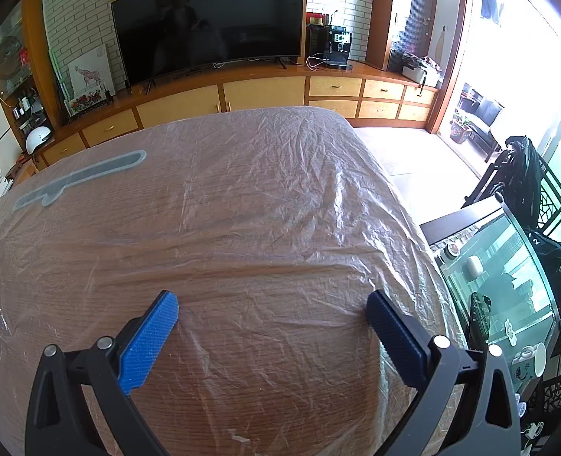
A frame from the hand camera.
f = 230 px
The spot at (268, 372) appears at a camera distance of 8.9 cm.
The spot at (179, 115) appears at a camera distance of 126.6 cm.
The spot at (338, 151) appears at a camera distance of 18.5 cm.
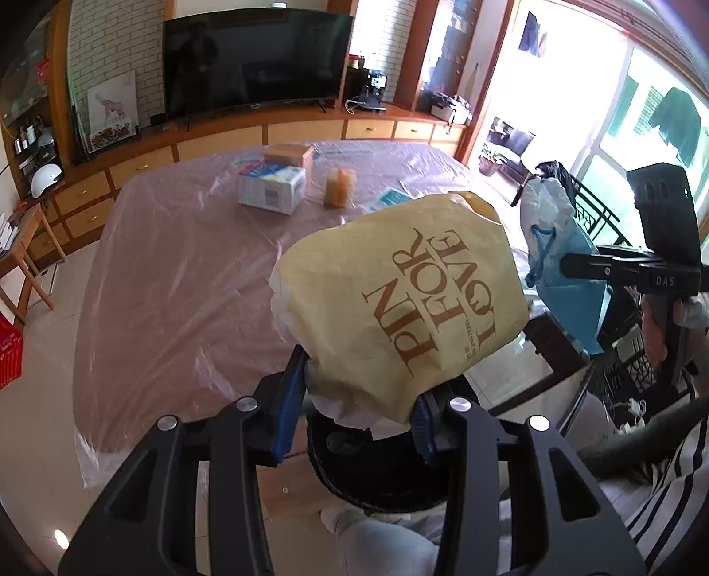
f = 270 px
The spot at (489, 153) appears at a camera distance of 254.6 cm.
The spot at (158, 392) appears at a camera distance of 16.2 cm.
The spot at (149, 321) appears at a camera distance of 19.6 cm.
